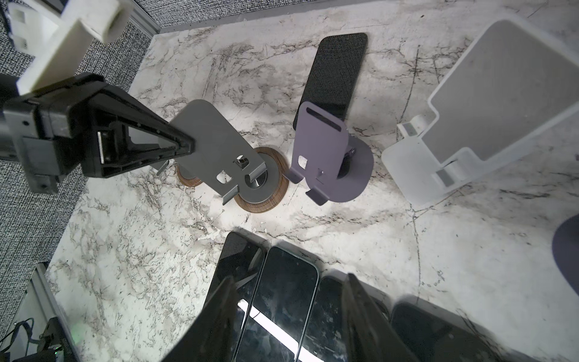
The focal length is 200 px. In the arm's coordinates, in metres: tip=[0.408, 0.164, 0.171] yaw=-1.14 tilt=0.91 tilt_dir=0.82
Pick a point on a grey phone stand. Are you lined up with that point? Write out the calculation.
Grey phone stand: at (213, 134)
Spot straight below the gripper: (339, 267)
Offset right in the picture ≈ -0.099 m
Offset up in the picture ≈ 0.126 m
Picture right, in the arm's axes = (cos(yaw), sin(yaw)) = (cos(-1.14), sin(-1.14)) = (0.418, -0.909)
Picture up, in the arm's axes = (-sin(yaw), cos(yaw)) = (0.909, 0.418)
Move = offset right × picture right + offset up × picture up = -0.099 × (0.418, -0.909) + 0.126 × (0.909, 0.418) = (0.073, 0.143) m
Target = tip + move = (0.408, 0.164) + (0.073, 0.143) = (0.481, 0.307) m
Distance to move = √(0.073² + 0.143²) = 0.161 m
Lined up (within 0.02 m)? 0.161 ≥ 0.02, so no
